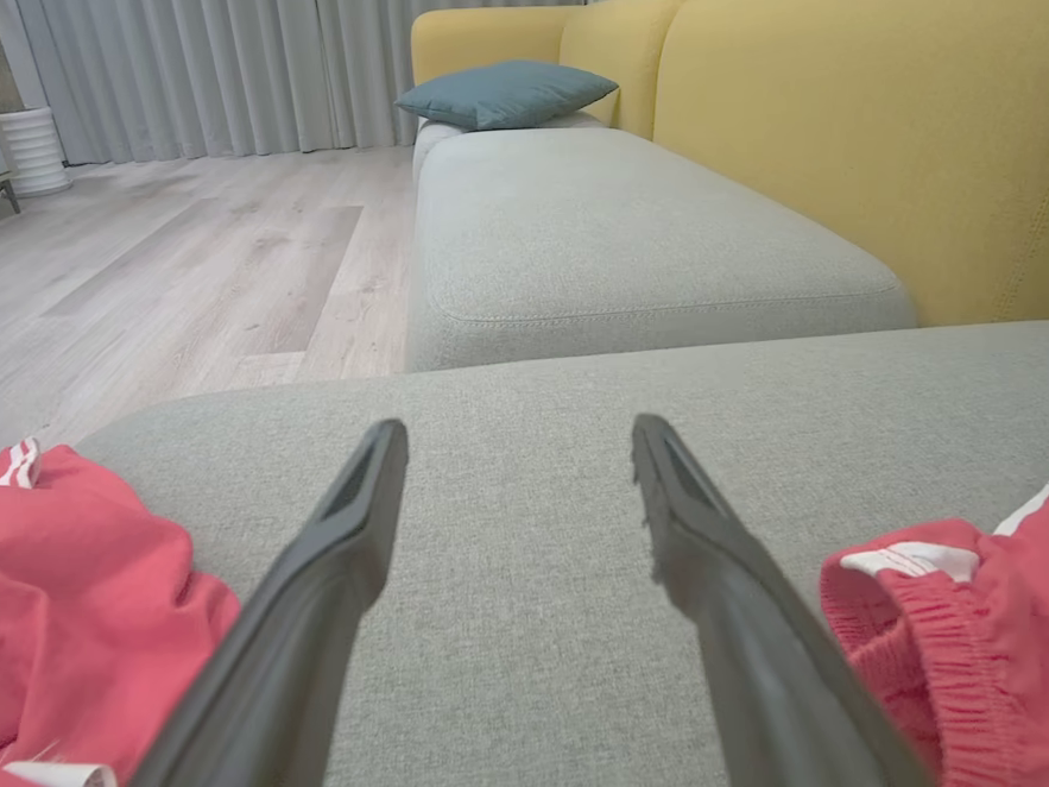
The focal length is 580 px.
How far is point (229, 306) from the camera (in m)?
1.458
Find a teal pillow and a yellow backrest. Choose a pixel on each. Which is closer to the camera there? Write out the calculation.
Teal pillow: pixel (519, 93), depth ≈ 153.8 cm
Yellow backrest: pixel (994, 99), depth ≈ 56.2 cm
Compare the depths: 56.2 < 153.8
Answer: yellow backrest
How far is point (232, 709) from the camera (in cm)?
5.6
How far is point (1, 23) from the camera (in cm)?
269.5
